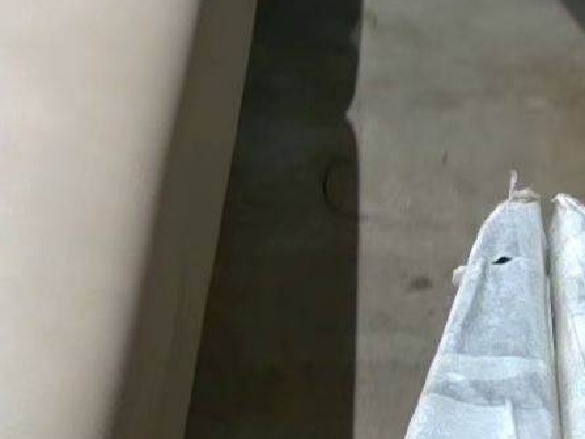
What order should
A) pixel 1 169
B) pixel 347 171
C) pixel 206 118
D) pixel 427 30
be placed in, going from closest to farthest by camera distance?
1. pixel 1 169
2. pixel 206 118
3. pixel 347 171
4. pixel 427 30

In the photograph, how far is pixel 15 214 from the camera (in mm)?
423

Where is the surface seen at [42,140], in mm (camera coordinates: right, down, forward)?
(-119, -37, 452)

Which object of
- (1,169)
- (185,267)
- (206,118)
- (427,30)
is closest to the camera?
(1,169)

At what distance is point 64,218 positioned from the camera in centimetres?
42.6

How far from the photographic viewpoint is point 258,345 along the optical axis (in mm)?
880

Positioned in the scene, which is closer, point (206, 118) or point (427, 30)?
point (206, 118)

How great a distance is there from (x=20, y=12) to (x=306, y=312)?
47.6 centimetres

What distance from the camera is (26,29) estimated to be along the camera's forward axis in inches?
19.79

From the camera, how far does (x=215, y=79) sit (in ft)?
2.108

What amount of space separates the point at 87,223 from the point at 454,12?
36.68 inches

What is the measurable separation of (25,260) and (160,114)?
115 mm

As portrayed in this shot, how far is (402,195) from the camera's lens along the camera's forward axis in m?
1.011

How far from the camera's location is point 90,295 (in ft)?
1.331

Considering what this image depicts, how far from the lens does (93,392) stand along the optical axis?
15.05 inches

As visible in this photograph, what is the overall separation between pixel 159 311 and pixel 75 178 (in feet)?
0.249

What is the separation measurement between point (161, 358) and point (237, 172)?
22.92 inches

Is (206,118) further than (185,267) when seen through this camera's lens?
Yes

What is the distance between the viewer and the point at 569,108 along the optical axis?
110.8 centimetres

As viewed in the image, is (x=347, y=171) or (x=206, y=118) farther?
(x=347, y=171)

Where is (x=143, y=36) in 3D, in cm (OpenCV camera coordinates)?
(-8.1, -10.2, 51.2)

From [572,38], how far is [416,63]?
243mm

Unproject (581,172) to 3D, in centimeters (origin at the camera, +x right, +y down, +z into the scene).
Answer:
(36.3, -6.0, 103.2)
